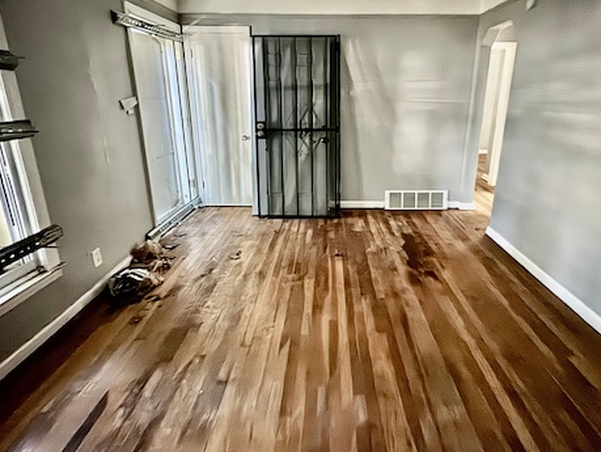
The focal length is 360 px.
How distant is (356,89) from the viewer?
13.1 ft

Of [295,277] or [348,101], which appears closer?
[295,277]

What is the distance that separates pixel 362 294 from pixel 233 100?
2.84 metres

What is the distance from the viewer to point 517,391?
1.81 metres

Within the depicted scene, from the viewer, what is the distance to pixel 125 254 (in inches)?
125

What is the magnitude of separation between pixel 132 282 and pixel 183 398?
47.4 inches

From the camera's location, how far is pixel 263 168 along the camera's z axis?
14.1 ft

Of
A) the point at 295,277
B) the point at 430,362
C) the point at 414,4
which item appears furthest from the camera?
the point at 414,4

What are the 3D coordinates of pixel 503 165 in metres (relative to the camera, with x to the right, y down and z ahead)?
(2.00, -0.60, 3.28)

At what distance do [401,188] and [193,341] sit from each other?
120 inches

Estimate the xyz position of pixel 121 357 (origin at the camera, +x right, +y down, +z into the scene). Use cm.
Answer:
(-101, 73, 223)

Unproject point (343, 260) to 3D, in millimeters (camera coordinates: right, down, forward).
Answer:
(408, 295, 3250)

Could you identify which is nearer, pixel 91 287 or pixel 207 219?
pixel 91 287

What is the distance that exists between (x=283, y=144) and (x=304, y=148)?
252mm

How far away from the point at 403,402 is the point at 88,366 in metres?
1.72

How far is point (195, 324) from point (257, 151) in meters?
2.33

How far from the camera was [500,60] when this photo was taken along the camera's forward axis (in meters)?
5.47

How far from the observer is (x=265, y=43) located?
12.6 feet

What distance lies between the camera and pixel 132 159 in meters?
3.21

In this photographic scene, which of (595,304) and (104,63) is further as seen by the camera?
(104,63)

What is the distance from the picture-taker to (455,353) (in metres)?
2.09

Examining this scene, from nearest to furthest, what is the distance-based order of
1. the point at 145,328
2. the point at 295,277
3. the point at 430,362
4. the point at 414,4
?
the point at 430,362 → the point at 145,328 → the point at 295,277 → the point at 414,4

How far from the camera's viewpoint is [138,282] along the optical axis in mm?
2838
